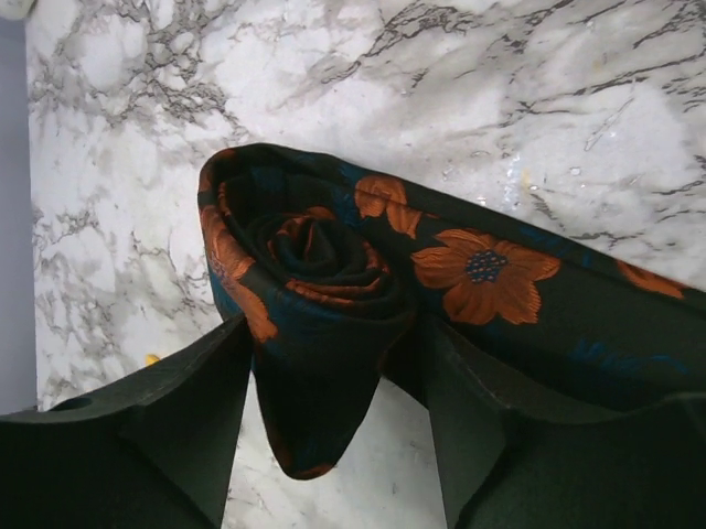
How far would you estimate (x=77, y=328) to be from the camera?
1.265 ft

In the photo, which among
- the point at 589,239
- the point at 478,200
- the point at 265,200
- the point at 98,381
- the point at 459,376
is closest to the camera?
the point at 459,376

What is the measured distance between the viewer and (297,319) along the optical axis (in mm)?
109

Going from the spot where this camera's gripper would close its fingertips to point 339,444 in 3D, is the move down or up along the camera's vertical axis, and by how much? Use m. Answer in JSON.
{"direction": "down", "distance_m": 0.037}

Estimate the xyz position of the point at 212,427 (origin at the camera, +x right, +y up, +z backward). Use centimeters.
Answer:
(-3.6, -3.9, -10.6)

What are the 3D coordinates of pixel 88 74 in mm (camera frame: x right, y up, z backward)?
(-213, 156, -340)

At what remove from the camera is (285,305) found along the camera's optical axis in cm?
10.9

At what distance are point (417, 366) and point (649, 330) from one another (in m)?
0.071

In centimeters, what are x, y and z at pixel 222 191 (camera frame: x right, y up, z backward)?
(-4.6, 2.7, -14.6)

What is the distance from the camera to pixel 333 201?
0.160 m

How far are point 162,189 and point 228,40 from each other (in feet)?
0.335

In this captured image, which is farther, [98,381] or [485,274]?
[98,381]

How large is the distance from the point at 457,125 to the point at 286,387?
100mm

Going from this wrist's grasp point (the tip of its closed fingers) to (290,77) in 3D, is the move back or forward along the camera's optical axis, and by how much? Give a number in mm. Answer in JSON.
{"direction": "forward", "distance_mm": 44}

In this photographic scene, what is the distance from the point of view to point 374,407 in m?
0.173

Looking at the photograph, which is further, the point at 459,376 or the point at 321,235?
the point at 321,235

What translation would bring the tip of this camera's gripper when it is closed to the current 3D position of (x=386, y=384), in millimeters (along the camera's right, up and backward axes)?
(18, -26, -19)

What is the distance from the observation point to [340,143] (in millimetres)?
176

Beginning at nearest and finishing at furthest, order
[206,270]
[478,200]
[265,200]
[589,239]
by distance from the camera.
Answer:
[589,239], [478,200], [265,200], [206,270]

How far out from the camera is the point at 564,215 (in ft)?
0.406

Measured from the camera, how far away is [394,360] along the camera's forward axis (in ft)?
0.509

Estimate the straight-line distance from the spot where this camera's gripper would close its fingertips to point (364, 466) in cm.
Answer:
6.9

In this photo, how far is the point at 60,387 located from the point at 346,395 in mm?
427

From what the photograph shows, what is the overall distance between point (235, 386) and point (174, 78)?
212 millimetres

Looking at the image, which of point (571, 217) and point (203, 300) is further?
point (203, 300)

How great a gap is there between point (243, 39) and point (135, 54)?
0.402ft

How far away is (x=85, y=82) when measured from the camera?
344mm
